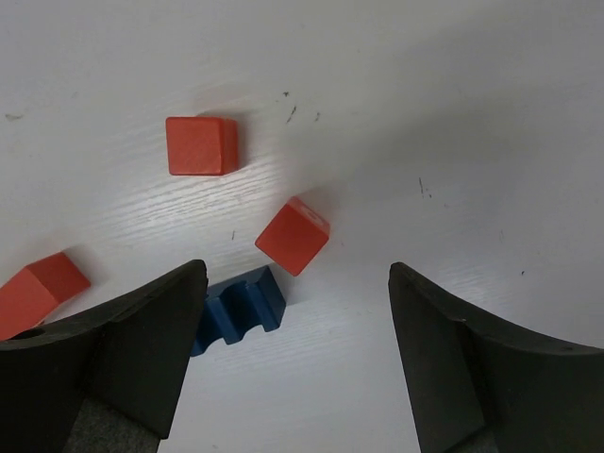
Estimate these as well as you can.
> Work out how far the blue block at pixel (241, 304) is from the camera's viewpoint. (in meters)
0.218 metres.
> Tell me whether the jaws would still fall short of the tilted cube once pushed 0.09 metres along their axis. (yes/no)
No.
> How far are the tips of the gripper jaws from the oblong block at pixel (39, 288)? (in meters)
0.168 metres.
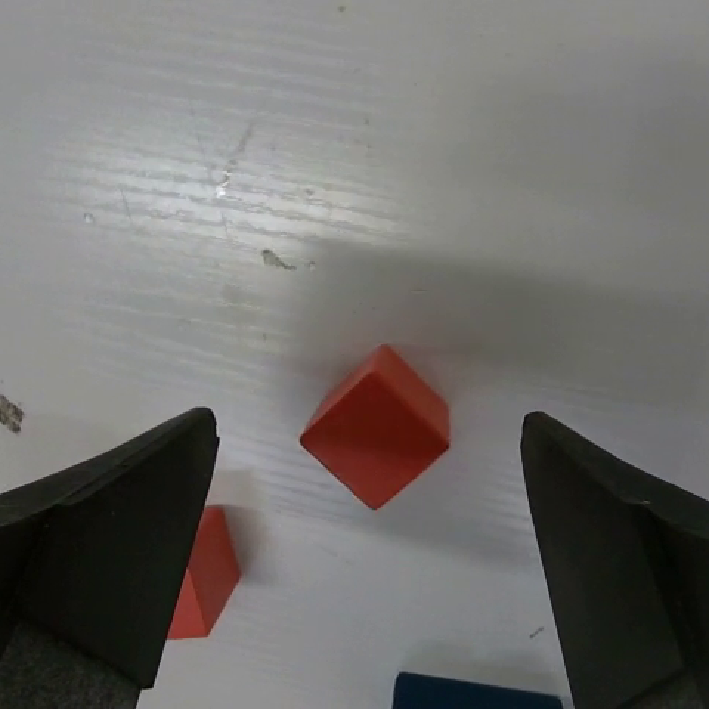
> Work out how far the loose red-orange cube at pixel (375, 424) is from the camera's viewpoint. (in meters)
0.151 metres.
